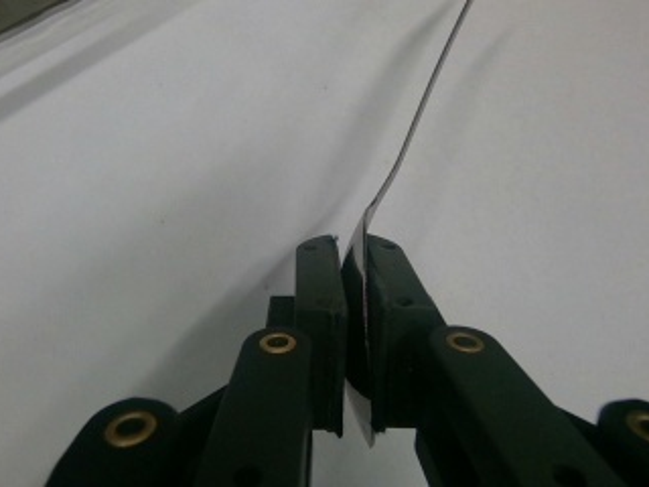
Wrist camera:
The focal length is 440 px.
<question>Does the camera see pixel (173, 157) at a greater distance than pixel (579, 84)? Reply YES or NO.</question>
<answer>NO</answer>
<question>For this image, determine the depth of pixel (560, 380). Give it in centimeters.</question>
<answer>~13.1cm</answer>
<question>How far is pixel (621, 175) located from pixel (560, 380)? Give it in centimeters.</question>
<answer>~8.6cm</answer>
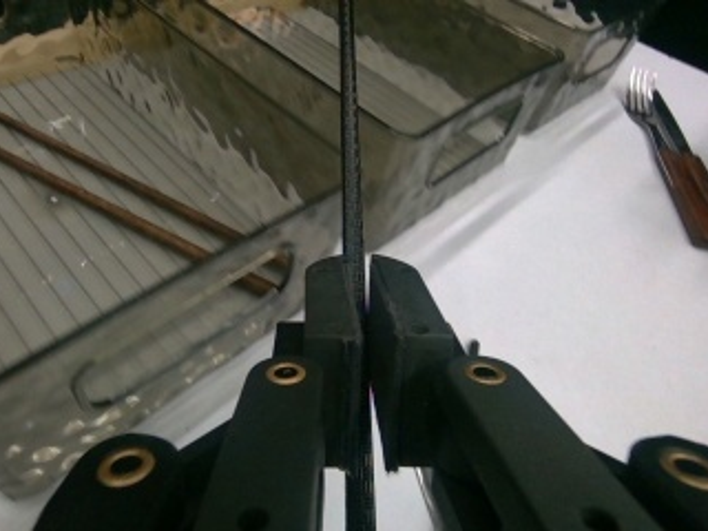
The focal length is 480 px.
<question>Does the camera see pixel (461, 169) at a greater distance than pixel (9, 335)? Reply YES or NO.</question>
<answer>YES</answer>
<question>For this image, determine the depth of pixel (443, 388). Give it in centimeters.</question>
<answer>~7.2cm</answer>
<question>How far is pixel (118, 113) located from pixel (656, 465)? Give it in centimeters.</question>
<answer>~31.1cm</answer>
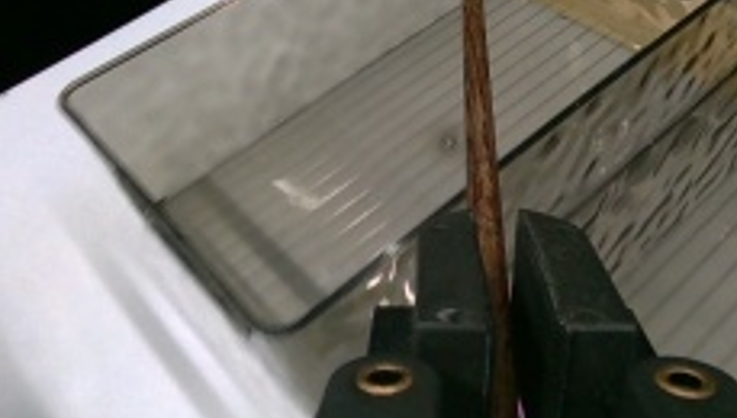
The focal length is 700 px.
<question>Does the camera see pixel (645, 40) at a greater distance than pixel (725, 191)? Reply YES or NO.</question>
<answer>YES</answer>
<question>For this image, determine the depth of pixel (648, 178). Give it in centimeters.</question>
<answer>~23.1cm</answer>
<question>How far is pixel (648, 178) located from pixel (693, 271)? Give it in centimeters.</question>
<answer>~6.0cm</answer>
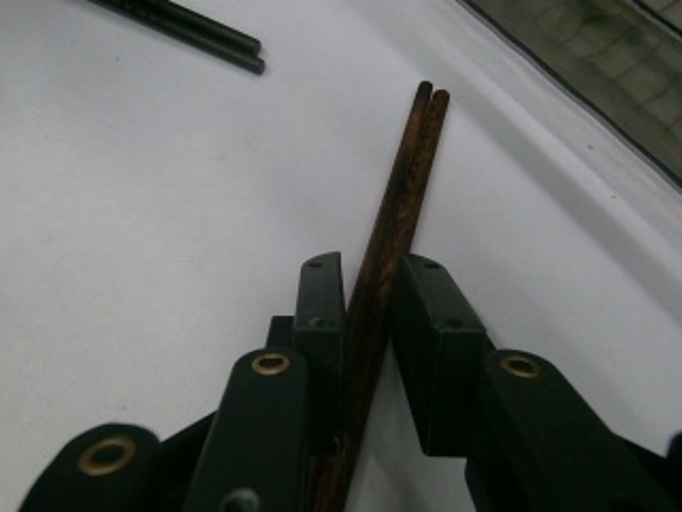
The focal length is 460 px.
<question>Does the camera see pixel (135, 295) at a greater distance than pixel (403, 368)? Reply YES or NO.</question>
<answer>YES</answer>
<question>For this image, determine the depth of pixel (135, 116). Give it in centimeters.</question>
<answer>~13.5cm</answer>
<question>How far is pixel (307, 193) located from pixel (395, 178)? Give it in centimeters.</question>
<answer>~2.4cm</answer>
